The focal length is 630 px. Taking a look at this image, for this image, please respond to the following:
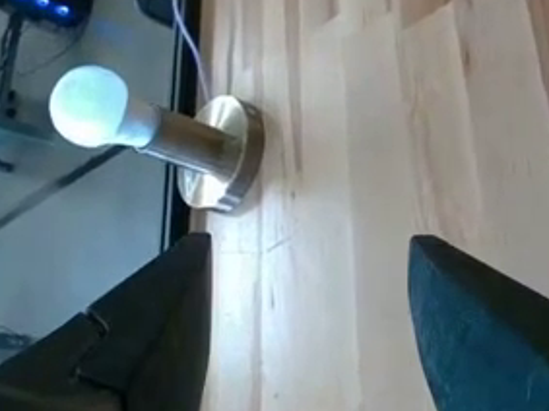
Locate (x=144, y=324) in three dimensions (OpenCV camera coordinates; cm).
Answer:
(-1.5, 1.4, 7.3)

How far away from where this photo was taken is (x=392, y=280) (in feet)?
1.205

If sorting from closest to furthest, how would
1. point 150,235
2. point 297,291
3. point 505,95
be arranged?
point 505,95, point 297,291, point 150,235

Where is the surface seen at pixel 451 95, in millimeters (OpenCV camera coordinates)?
(102, -64, 366)

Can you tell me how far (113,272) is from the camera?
2554 mm

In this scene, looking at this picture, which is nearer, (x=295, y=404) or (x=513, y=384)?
(x=513, y=384)

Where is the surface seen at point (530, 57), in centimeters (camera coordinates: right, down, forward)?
(13.5, -7.9, 33.1)

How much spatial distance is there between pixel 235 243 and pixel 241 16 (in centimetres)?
21.6

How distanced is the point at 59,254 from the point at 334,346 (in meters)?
2.841

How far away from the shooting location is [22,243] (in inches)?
135.88

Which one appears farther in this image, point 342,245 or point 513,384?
point 342,245

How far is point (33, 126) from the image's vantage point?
3.562m

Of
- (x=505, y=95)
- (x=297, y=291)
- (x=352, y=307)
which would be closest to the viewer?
(x=505, y=95)

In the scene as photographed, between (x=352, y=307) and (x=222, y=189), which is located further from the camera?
(x=222, y=189)

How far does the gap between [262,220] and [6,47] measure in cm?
365.1

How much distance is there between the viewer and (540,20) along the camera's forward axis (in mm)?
332

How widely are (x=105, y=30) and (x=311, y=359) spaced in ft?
10.617

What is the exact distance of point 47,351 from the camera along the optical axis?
6.6 cm

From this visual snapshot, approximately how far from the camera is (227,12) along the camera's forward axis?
58.8 cm

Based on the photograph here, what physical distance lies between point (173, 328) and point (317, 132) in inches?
15.01

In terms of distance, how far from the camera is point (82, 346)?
67 millimetres

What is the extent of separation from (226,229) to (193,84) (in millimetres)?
168

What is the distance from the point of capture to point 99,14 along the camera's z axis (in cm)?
344.8
